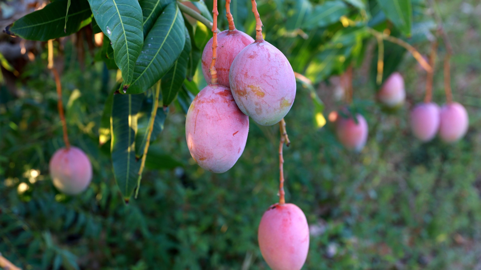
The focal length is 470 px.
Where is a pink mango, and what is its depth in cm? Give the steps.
Position in the image: (216, 129)
Edge pixels: (213, 84), (218, 172)
Size in pixels = sqrt((218 - 213)**2 + (172 - 84)**2) = 88 px
True size ~ 10.6 cm
Depth = focal length * true size / size in pixels = 470 * 10.6 / 88 = 56.6 cm
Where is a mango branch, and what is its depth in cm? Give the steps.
Position in the image: (148, 135)
Edge pixels: (136, 198), (159, 81)
Size in pixels = sqrt((159 - 136)**2 + (198 - 81)**2) = 119 px
True size ~ 16.1 cm
Depth = focal length * true size / size in pixels = 470 * 16.1 / 119 = 63.6 cm
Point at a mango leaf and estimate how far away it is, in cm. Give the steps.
Position in the image: (124, 141)
Edge pixels: (125, 95), (125, 199)
Size in pixels = 199 - 95 = 104 px
True size ~ 15.8 cm
Depth = focal length * true size / size in pixels = 470 * 15.8 / 104 = 71.4 cm
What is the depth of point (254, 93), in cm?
52.7
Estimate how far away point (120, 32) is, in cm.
53.6
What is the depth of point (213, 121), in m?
0.548
